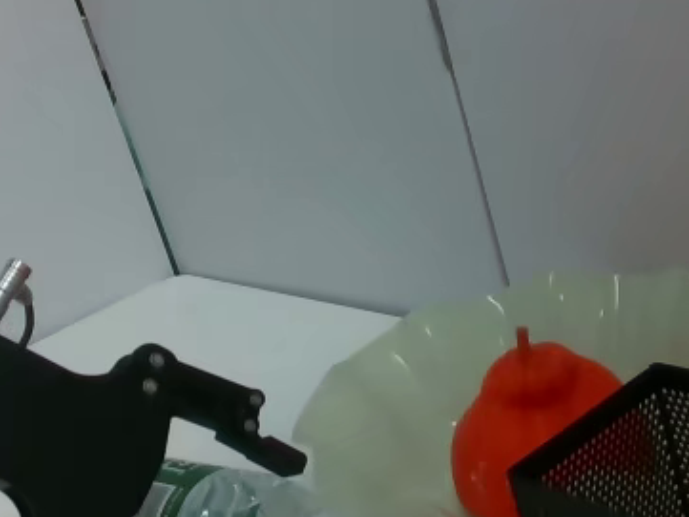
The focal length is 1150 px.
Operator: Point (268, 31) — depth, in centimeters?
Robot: 74.9 centimeters.
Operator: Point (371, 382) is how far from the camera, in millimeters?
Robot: Close to 577 millimeters.
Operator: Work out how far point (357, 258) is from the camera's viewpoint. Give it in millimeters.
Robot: The depth is 788 millimeters.
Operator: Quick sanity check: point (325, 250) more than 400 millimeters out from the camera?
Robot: yes
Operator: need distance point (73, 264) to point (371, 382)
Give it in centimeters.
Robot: Straight line: 45.0 centimeters.
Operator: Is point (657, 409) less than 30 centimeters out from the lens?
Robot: no
